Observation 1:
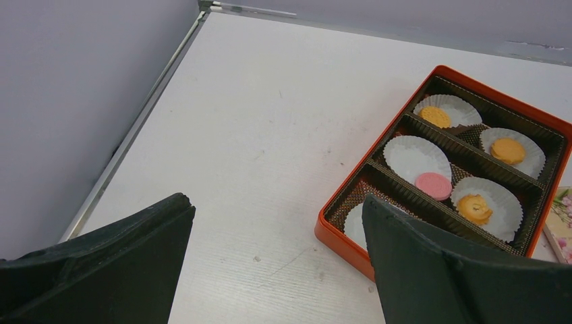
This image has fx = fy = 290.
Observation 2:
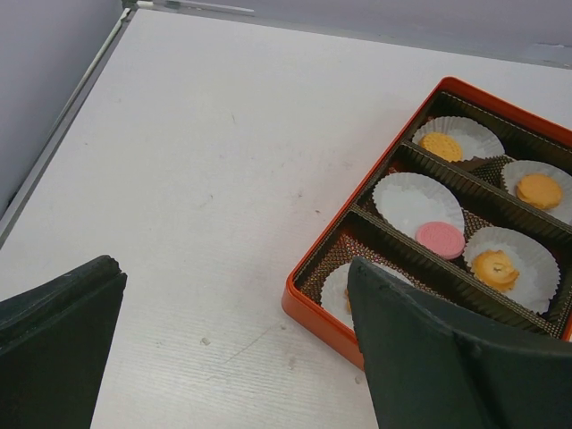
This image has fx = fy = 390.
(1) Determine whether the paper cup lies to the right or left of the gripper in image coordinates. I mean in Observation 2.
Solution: Right
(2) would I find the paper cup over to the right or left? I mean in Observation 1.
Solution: Right
